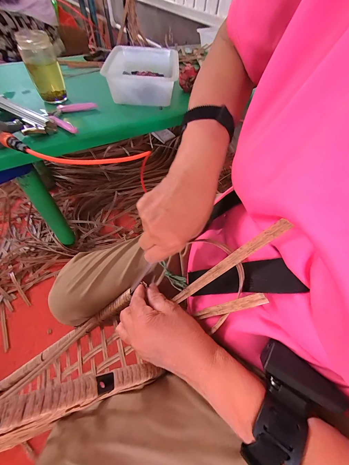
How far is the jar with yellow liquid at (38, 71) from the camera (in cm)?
54.2
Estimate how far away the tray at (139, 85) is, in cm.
66.6
